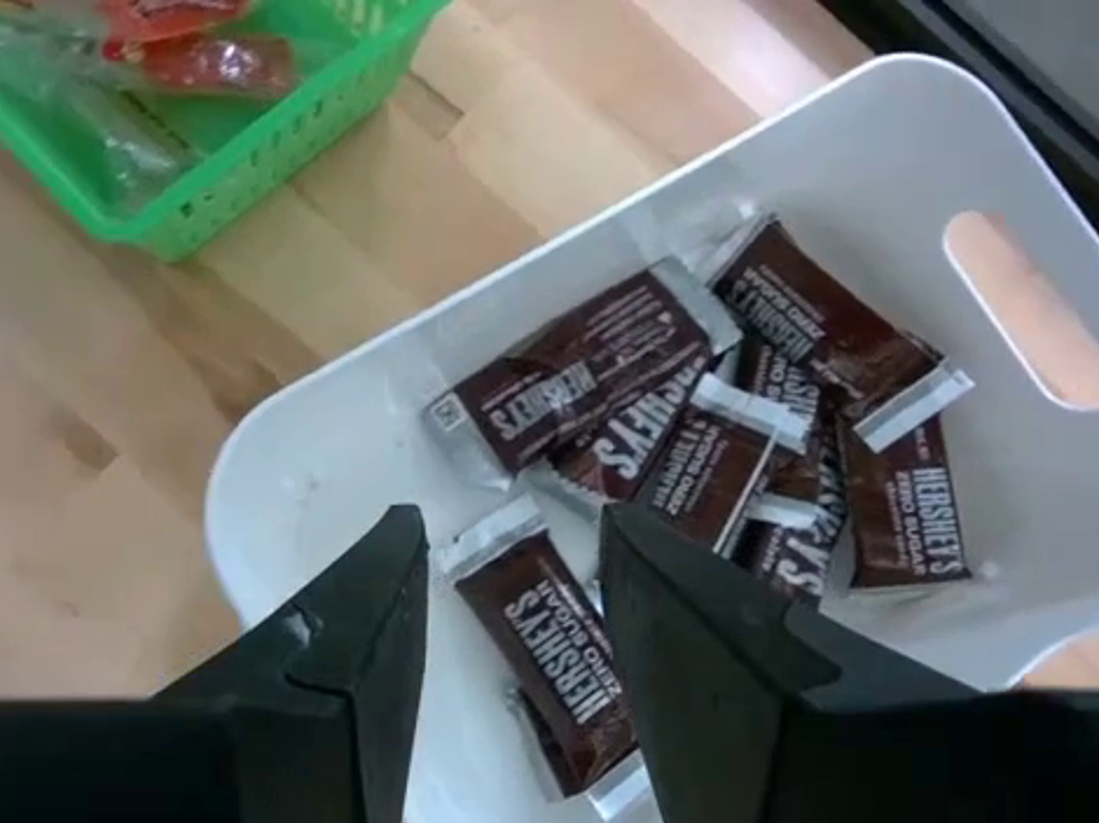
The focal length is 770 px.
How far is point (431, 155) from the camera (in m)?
0.236
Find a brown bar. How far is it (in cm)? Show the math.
Pixel: (901, 494)
Edges: (890, 448), (912, 584)
Span in pixels = sqrt((912 - 890)^2 + (584 - 448)^2) = 138 px
Physical span ≈ 3.8 cm
Depth = focal length * physical span / span in pixels = 770 * 3.8 / 138 = 21.2 cm
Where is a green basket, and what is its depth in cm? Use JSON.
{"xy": [258, 141], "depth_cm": 17.1}
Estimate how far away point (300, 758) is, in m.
0.046
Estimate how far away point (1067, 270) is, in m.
0.173
